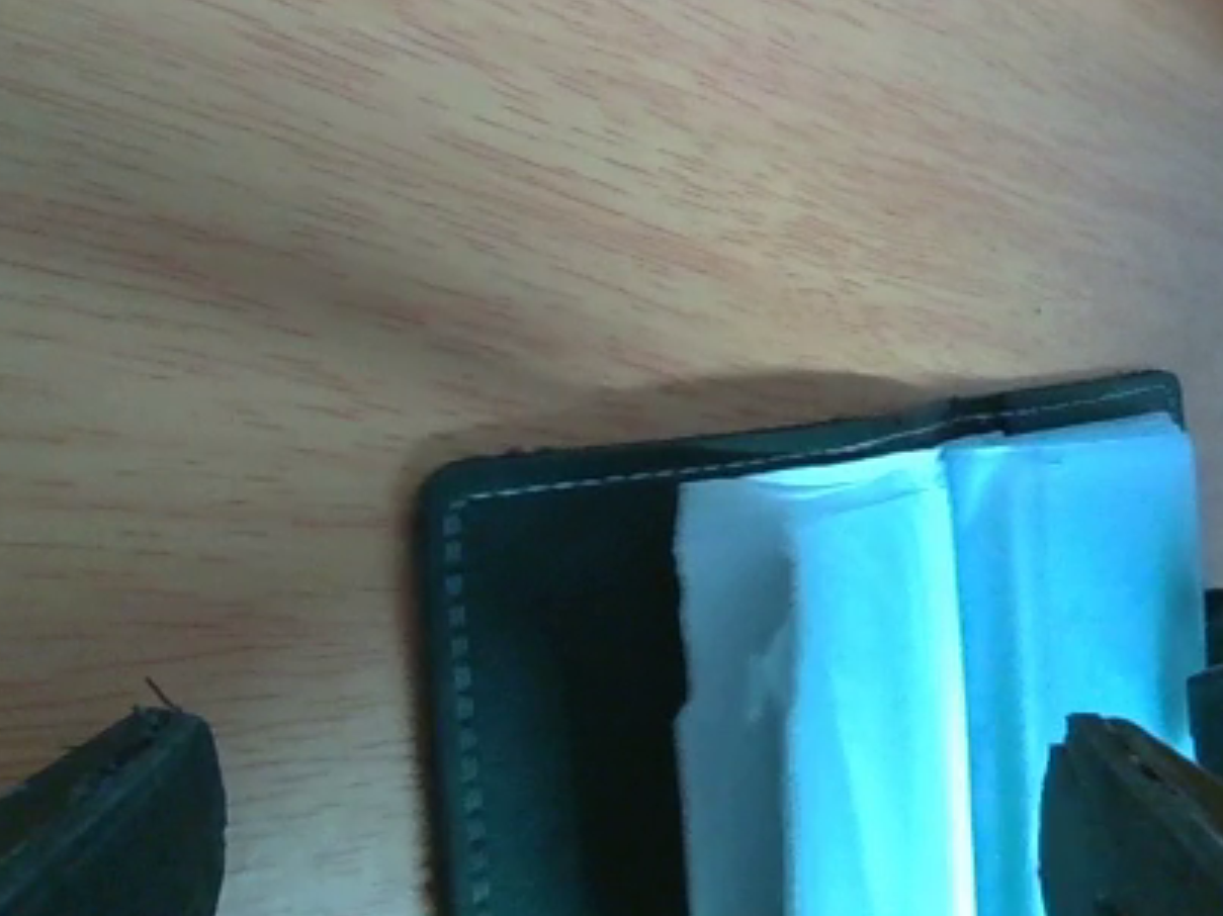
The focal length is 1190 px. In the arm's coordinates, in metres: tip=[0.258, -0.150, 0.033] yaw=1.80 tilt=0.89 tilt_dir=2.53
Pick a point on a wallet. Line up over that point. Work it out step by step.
Wallet: at (553, 647)
Where the gripper would land: (629, 784)
Offset right in the image ≈ 0.012 m, after correcting for the viewing angle (in raw pixels, the point is left of the landing spot)
Offset up in the image ≈ 0.006 m
Image right, in the arm's axes = (cos(yaw), sin(yaw)) = (cos(1.80), sin(1.80)) = (-0.227, 0.974)
Image up, in the arm's axes = (-sin(yaw), cos(yaw)) = (-0.974, -0.227)
Move = offset right × image right + offset up × image up = 0.012 × (-0.227, 0.974) + 0.006 × (-0.974, -0.227) = (-0.009, 0.010) m
Goal = tip + move = (0.258, -0.150) + (-0.009, 0.010) = (0.249, -0.140) m
Distance to move = √((-0.009)² + 0.010²) = 0.013 m
Lined up to begin with (within 0.02 m)? 0.013 < 0.02, so yes
